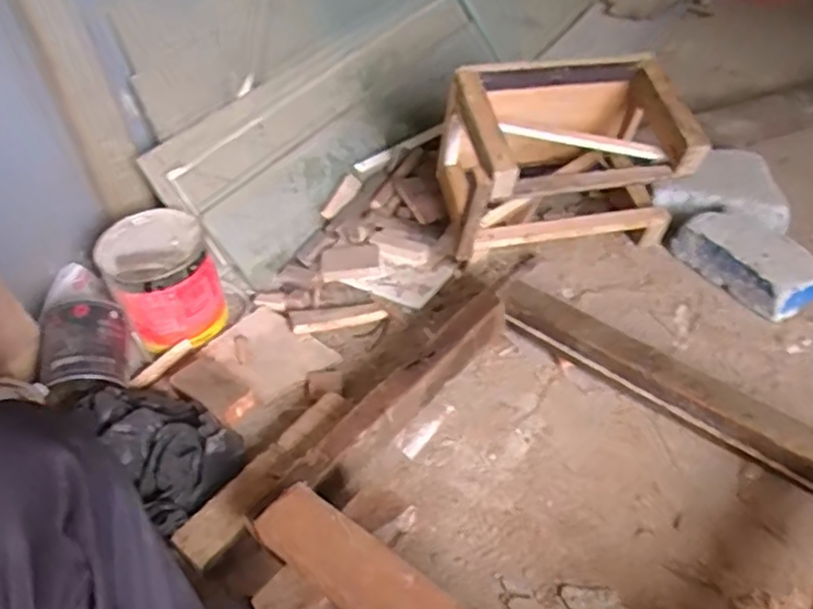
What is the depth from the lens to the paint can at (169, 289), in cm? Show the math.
Edge pixels: (132, 214), (198, 347)
Physical size across the view ≈ 22.1 cm
Apparent size = √((198 − 132)² + (347 − 214)²) = 148 px
Focal length ≈ 690 px
Distance = focal length × physical size ÷ apparent size = 690 × 22.1 ÷ 148 = 103.0 cm
